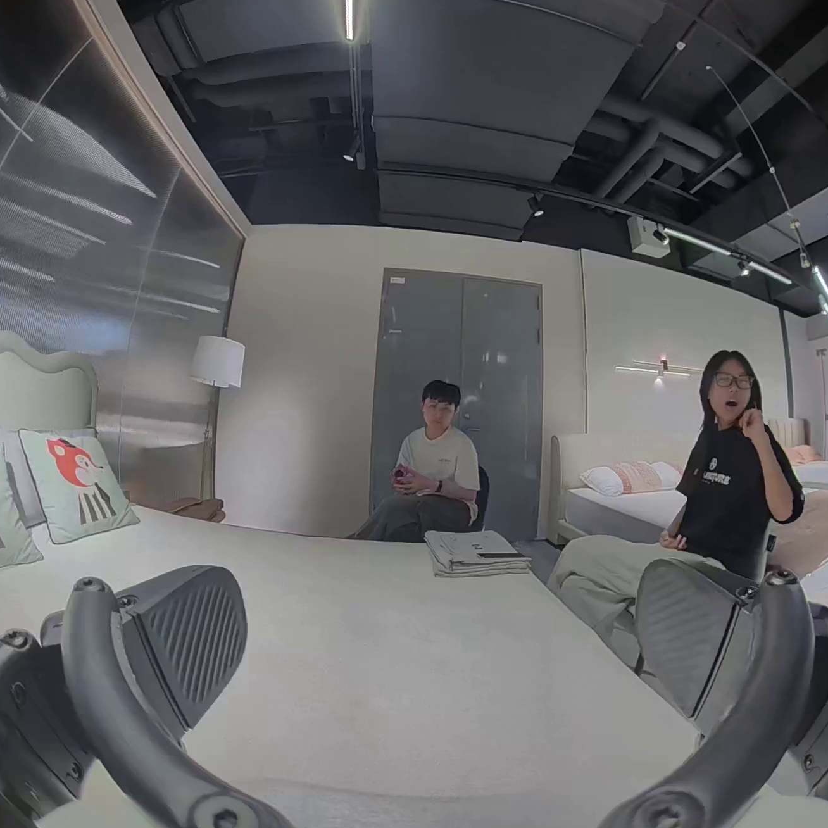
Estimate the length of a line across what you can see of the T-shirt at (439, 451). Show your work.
Actual span ~ 42.7 cm
Edges: (403, 441), (477, 462)
Apparent span = sqrt((477 - 403)**2 + (462 - 441)**2) = 77 px
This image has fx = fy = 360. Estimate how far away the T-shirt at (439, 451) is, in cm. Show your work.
Depth = focal length * actual span / apparent span = 360 * 42.7 / 77 = 199.6 cm
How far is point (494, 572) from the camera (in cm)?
99.5
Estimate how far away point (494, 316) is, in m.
3.10
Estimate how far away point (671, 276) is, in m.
3.42
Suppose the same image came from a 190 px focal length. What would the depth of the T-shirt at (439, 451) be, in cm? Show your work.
Depth = focal length * actual span / apparent span = 190 * 42.7 / 77 = 105.4 cm
